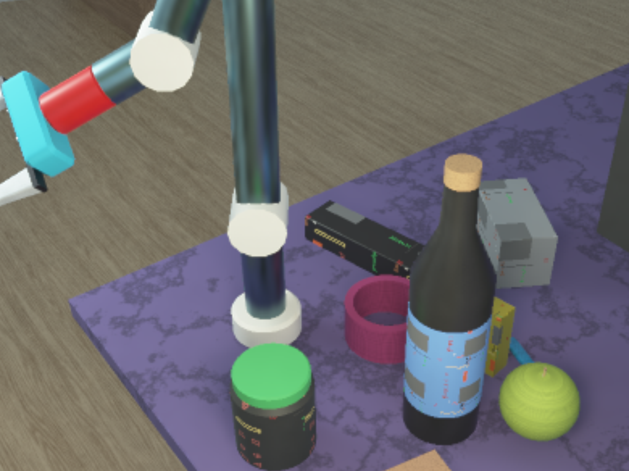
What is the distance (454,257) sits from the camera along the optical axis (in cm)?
72.9

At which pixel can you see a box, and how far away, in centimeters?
[362,241], 105.8 centimeters

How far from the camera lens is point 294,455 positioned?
0.814 meters

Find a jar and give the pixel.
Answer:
(273,407)

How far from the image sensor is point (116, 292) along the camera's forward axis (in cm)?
104.7

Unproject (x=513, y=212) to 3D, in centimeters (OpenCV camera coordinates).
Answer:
(23.9, -2.8, 103.8)

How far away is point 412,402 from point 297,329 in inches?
7.14

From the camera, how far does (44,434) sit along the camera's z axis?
186.2cm

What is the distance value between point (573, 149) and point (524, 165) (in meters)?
0.090

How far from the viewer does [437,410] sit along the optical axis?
0.819 metres

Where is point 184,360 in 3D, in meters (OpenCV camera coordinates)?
(-0.144, 0.138, 0.951)

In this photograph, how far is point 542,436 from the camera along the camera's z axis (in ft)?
2.689

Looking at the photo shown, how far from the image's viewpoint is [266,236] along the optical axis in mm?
869

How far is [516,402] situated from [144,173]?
205.6 centimetres

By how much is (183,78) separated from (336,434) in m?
0.381

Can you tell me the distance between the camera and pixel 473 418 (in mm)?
843
